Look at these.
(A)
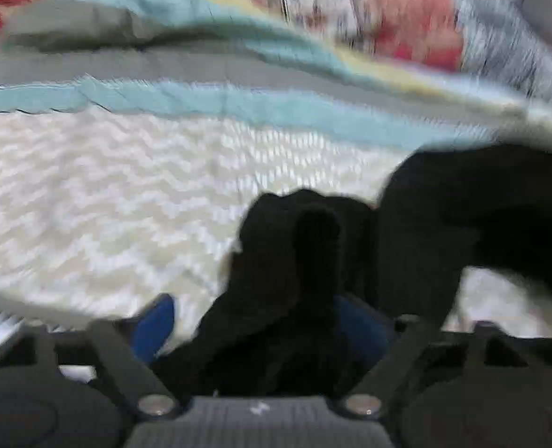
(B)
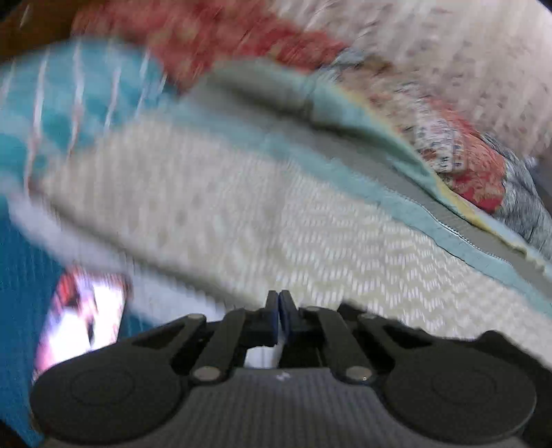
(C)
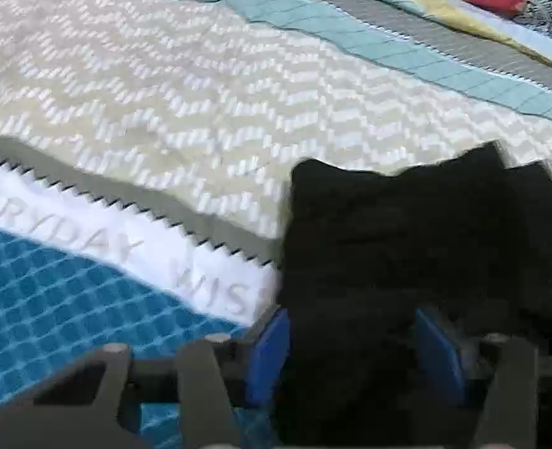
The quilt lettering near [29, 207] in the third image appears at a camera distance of 8.8 inches.
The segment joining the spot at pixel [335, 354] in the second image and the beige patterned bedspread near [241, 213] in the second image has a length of 9.5 inches.
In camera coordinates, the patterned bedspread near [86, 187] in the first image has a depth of 10.3 inches.
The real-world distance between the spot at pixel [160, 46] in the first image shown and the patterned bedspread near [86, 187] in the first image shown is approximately 12.7 inches.
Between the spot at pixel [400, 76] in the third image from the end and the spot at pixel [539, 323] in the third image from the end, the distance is 16.4 inches.
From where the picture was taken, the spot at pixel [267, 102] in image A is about 15.8 inches away.
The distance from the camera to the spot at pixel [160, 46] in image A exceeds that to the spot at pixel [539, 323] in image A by 8.8 inches.
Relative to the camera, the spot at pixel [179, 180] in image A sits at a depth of 11.3 inches.
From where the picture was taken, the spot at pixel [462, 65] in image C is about 20.0 inches away.
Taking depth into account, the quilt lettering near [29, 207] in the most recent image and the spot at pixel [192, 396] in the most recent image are 7.5 inches apart.
